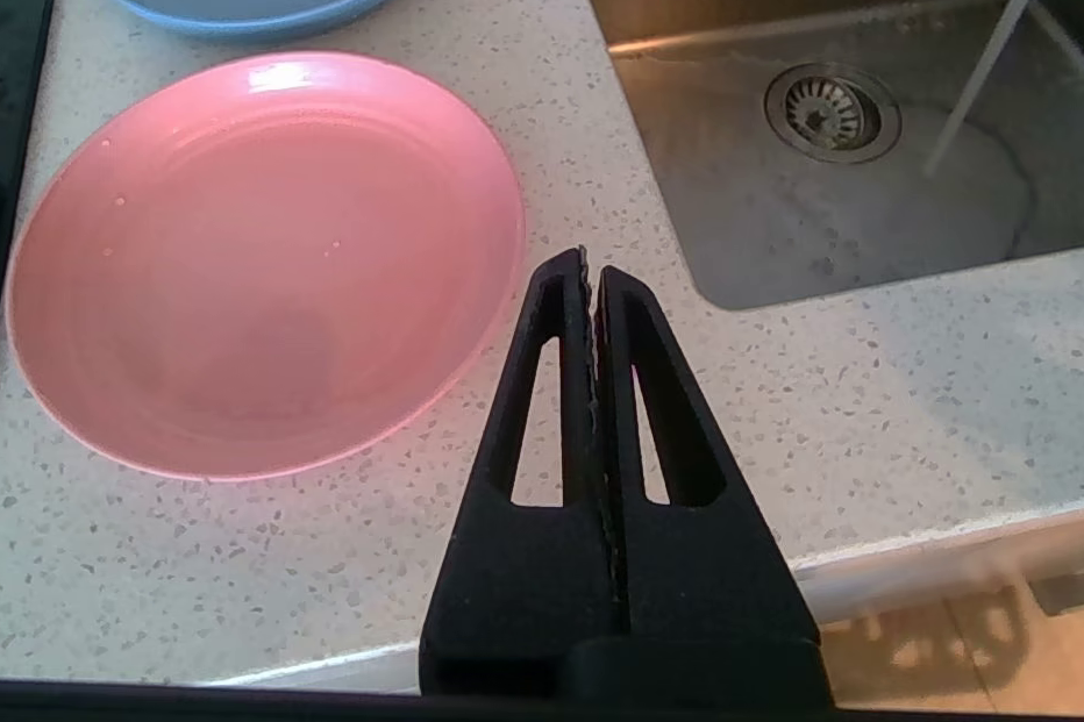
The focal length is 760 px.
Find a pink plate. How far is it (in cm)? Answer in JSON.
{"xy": [268, 258], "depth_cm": 31.6}
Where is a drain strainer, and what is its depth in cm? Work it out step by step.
Pixel: (831, 107)
Edges: (767, 113), (898, 113)
Span in the image = 898 - 767 = 131 px
Physical span ≈ 11.7 cm
Depth = focal length * physical span / span in the image = 760 * 11.7 / 131 = 67.9 cm
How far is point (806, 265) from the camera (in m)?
0.587
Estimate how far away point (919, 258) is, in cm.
59.1
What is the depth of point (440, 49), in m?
0.387
